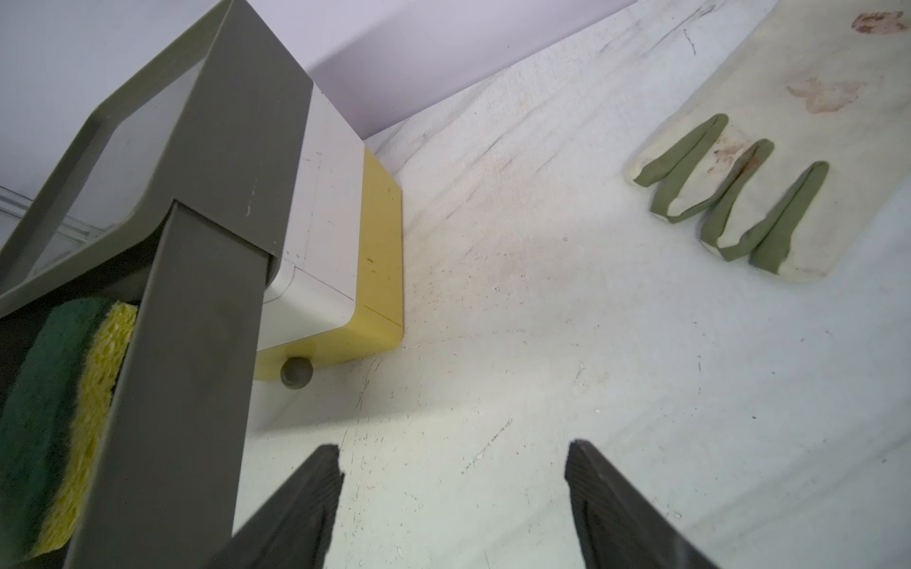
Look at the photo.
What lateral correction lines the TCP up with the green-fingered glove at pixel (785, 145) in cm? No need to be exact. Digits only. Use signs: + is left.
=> -24
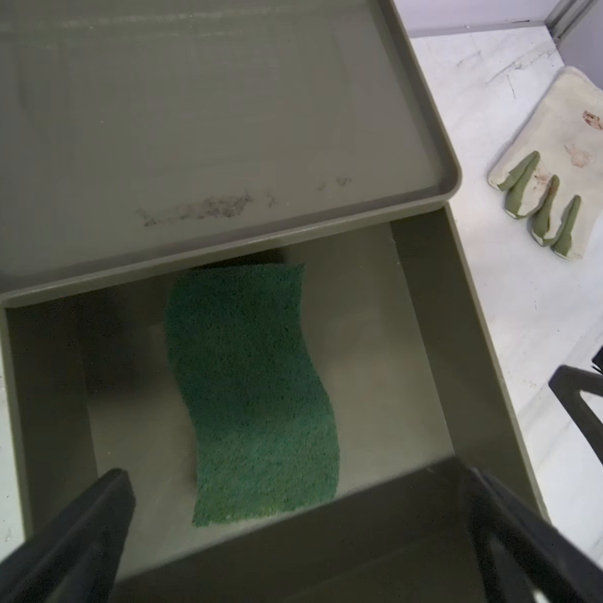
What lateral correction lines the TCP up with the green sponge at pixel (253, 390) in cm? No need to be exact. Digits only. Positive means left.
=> +2
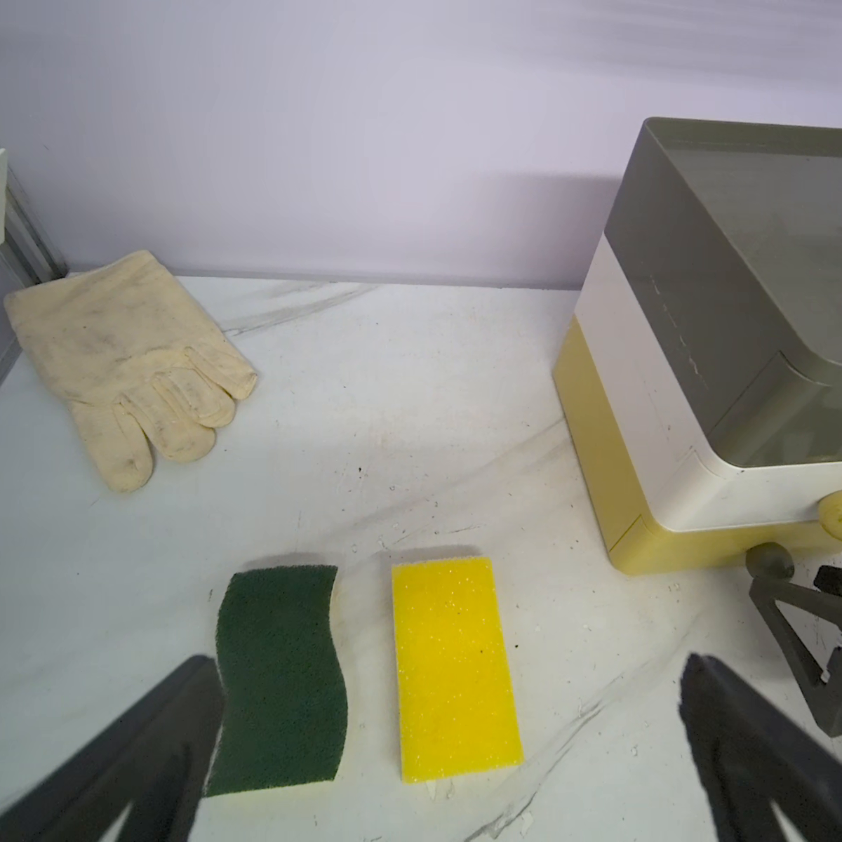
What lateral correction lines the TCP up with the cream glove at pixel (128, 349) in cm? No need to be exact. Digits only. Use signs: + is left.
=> +29
